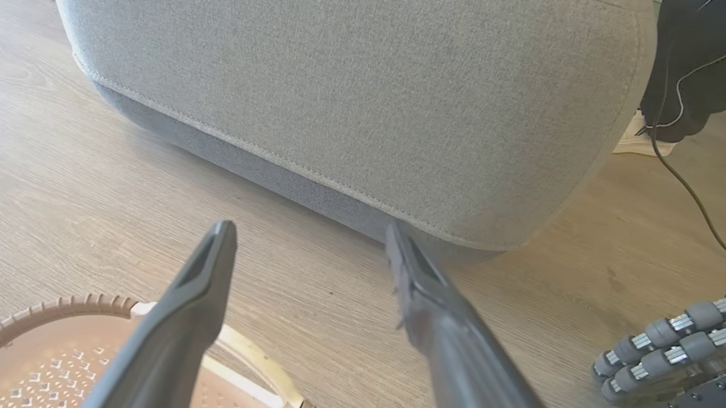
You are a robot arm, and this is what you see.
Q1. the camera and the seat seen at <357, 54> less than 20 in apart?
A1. Yes

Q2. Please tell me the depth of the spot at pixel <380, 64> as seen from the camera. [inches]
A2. 11.8

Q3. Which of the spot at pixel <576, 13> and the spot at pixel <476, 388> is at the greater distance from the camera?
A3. spot at pixel <576, 13>

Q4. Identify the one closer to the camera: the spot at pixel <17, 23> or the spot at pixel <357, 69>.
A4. spot at pixel <357, 69>

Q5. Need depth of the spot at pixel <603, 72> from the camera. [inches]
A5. 11.0

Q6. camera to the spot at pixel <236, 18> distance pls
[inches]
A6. 12.4

